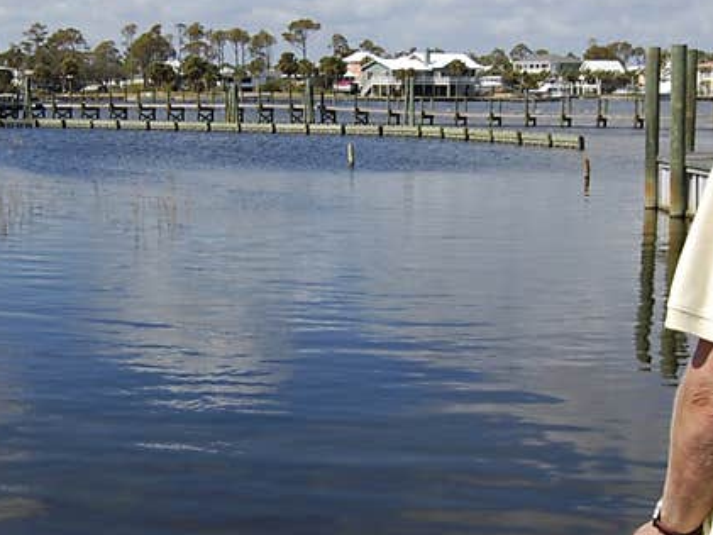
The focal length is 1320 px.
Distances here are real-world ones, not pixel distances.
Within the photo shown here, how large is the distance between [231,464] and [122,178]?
3375 centimetres

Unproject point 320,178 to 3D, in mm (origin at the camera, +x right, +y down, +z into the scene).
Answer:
(-1197, -2958, 44028)

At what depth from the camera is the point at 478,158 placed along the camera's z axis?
54.5 metres

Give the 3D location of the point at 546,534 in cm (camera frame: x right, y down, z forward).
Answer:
(128, 180, 889)

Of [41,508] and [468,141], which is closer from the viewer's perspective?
[41,508]

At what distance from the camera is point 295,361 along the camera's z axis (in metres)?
13.9

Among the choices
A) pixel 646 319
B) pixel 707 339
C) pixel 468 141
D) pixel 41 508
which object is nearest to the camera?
pixel 707 339

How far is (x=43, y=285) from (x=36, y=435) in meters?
8.27

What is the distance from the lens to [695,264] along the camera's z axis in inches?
87.6

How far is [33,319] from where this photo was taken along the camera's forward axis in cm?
1608

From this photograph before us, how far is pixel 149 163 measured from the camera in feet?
170

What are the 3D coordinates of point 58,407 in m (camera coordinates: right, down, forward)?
(-2.70, 1.27, 11.79)

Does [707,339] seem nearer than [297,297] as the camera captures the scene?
Yes

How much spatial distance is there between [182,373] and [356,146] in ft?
167

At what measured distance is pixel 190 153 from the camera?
59.2m

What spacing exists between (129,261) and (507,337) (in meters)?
8.50

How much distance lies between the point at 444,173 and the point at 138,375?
33449mm

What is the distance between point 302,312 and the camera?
17054 millimetres

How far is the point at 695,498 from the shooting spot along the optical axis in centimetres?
231

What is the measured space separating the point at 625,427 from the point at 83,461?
4.79m

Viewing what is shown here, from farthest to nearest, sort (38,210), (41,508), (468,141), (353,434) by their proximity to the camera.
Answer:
1. (468,141)
2. (38,210)
3. (353,434)
4. (41,508)

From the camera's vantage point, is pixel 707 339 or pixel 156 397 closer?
pixel 707 339

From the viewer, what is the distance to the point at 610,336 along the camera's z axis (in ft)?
53.2
